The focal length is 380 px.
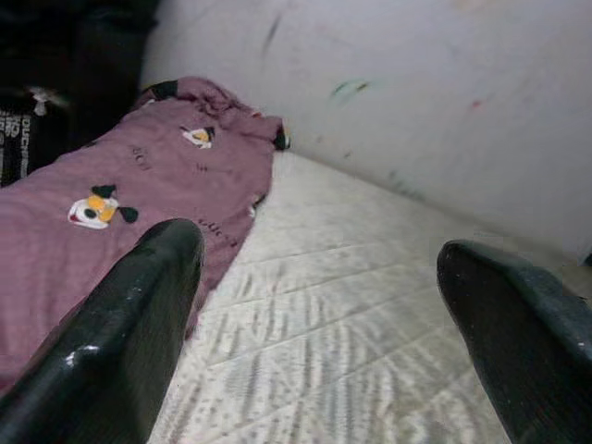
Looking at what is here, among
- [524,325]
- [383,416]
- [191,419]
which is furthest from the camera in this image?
[383,416]

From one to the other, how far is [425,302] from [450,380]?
8.37 inches

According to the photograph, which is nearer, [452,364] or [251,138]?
[452,364]

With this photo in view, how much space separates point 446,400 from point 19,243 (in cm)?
71.0

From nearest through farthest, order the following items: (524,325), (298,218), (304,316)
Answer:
(524,325), (304,316), (298,218)

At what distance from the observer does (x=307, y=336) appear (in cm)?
63.0

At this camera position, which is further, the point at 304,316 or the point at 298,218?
the point at 298,218

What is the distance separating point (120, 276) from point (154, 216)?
689 millimetres

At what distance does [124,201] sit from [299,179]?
56.4cm

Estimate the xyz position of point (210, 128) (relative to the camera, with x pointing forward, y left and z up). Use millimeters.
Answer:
(1125, 262, 276)

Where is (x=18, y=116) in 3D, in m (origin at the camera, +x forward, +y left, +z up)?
(1.010, 0.751, 0.280)

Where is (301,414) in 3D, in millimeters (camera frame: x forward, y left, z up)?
(505, -4, -263)

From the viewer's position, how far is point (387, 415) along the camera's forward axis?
551mm

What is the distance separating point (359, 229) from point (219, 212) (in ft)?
1.318

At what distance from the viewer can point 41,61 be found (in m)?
0.942

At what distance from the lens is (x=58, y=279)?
1.709 feet

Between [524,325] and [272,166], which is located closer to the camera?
[524,325]

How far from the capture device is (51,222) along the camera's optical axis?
61.6 cm

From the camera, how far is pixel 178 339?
86mm

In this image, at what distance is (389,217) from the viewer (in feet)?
3.865

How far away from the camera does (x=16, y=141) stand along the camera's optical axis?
1037mm

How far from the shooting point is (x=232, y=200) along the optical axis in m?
0.868

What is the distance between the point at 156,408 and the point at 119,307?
2.8 cm
